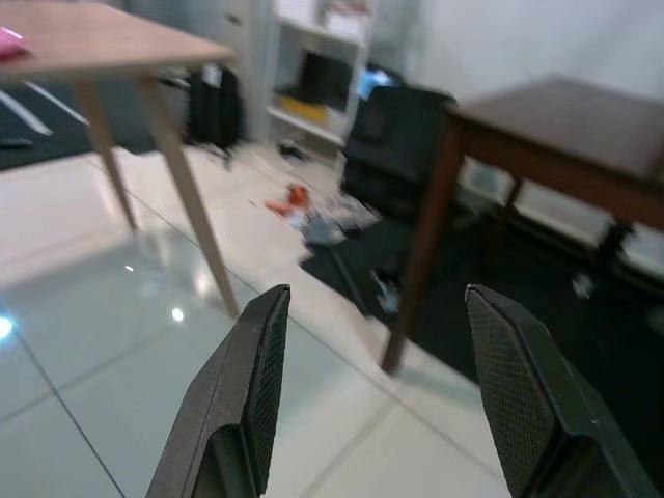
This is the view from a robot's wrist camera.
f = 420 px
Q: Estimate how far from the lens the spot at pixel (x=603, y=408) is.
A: 7.0 centimetres
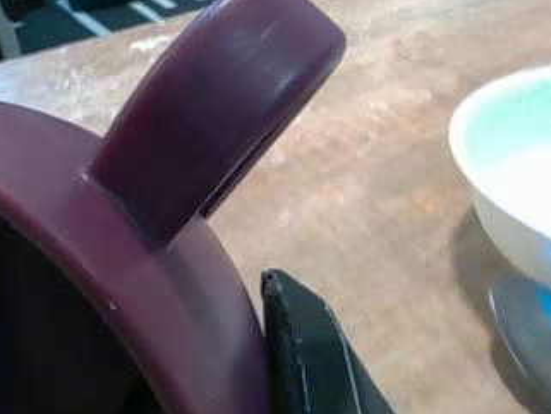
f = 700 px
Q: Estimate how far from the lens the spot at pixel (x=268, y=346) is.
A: 9.0 centimetres
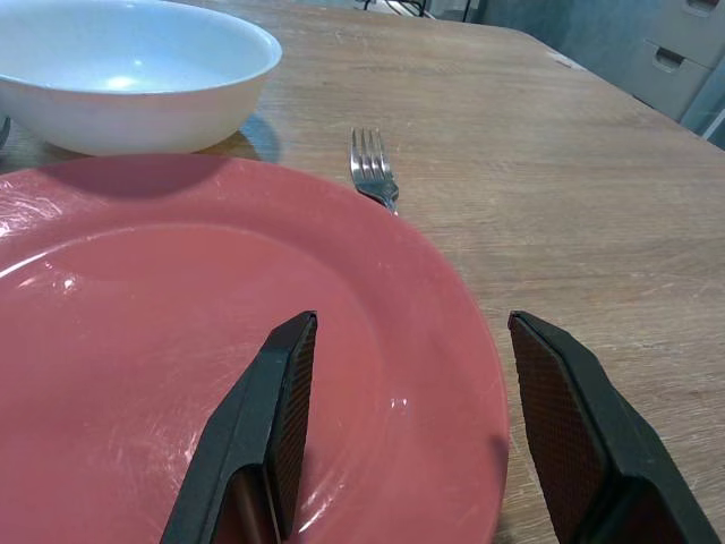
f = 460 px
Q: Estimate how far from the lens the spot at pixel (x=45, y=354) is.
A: 13.3 centimetres
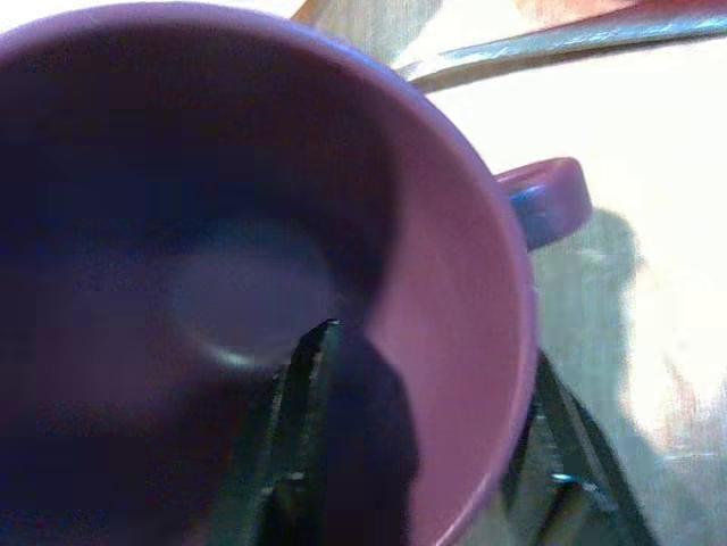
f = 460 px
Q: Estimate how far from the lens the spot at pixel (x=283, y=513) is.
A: 6.4 centimetres
